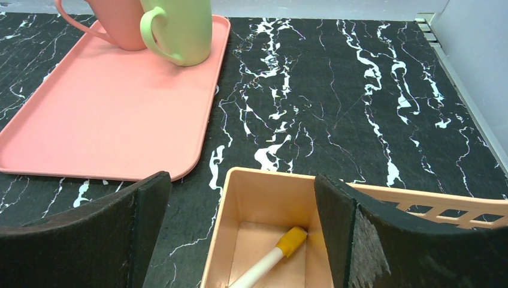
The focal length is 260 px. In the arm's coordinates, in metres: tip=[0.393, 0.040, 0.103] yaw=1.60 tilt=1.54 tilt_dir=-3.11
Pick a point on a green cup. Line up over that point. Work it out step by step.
Green cup: at (175, 19)
Where the gripper would land: (247, 233)
Offset right in the picture ≈ -0.080 m
Offset up in the picture ≈ 0.218 m
Picture right, in the arm's axes = (cos(yaw), sin(yaw)) = (cos(1.60), sin(1.60)) = (-0.029, 1.000)
Picture up, in the arm's axes = (-sin(yaw), cos(yaw)) = (-1.000, -0.029)
Move = offset right · picture right + offset up · picture up = -0.080 · (-0.029, 1.000) + 0.218 · (-1.000, -0.029) = (-0.216, -0.086) m
Target = tip + move = (0.393, 0.040) + (-0.216, -0.086) = (0.177, -0.046) m
Length of the move = √((-0.216)² + (-0.086)²) = 0.232 m
Lined up before moving (within 0.02 m)? 0.232 ≥ 0.02, so no
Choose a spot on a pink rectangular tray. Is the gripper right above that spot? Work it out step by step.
Pink rectangular tray: at (110, 122)
Where the gripper would land: (247, 233)
Offset right in the picture ≈ -0.159 m
Offset up in the picture ≈ 0.131 m
Picture right, in the arm's axes = (cos(yaw), sin(yaw)) = (cos(1.60), sin(1.60)) = (-0.029, 1.000)
Picture up, in the arm's axes = (-sin(yaw), cos(yaw)) = (-1.000, -0.029)
Move = offset right · picture right + offset up · picture up = -0.159 · (-0.029, 1.000) + 0.131 · (-1.000, -0.029) = (-0.126, -0.163) m
Target = tip + move = (0.393, 0.040) + (-0.126, -0.163) = (0.267, -0.123) m
Length of the move = √((-0.126)² + (-0.163)²) = 0.206 m
Lined up (within 0.02 m)? 0.206 ≥ 0.02, so no
